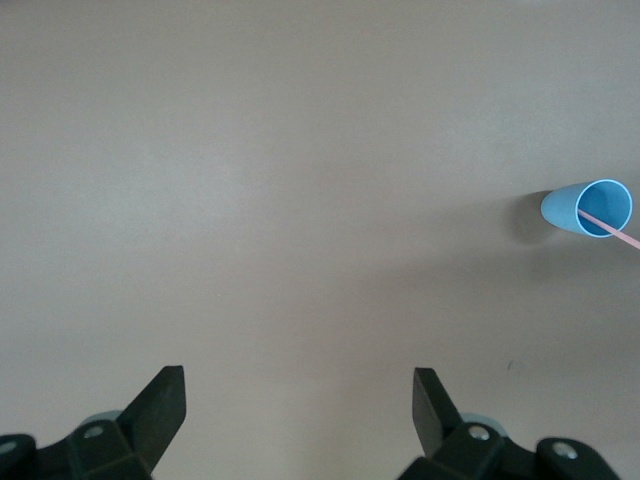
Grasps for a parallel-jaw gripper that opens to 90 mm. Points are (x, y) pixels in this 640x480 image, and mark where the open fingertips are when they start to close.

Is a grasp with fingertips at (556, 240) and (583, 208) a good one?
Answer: Yes

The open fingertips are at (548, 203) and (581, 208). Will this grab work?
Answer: Yes

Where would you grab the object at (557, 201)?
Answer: [[574, 238], [577, 176]]

